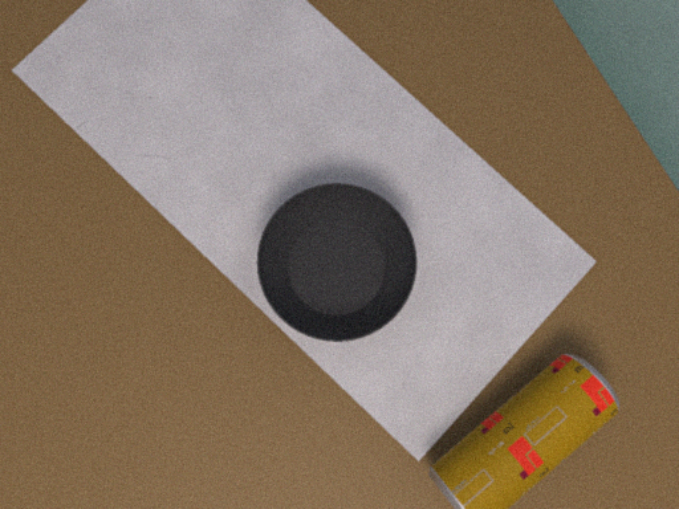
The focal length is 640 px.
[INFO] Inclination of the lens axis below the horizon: 82 deg
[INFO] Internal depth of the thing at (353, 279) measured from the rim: 1.3 inches
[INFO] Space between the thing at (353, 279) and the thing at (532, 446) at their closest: 3.8 inches
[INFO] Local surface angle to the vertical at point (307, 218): 37 deg
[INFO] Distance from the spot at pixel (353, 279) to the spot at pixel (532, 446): 6.7 inches
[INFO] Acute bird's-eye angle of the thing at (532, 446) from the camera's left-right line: 39 deg
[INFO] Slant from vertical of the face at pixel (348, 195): 24 deg
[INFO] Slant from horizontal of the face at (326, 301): 0 deg
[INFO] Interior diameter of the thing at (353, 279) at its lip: 4.3 inches
